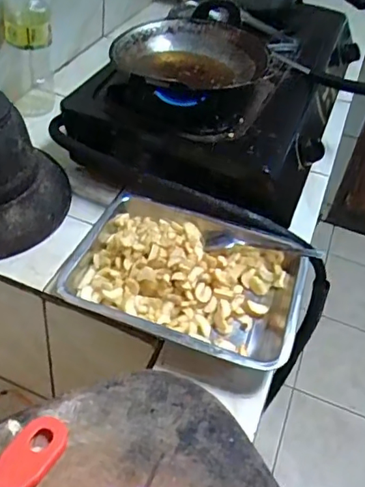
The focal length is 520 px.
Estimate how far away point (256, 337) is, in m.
0.639
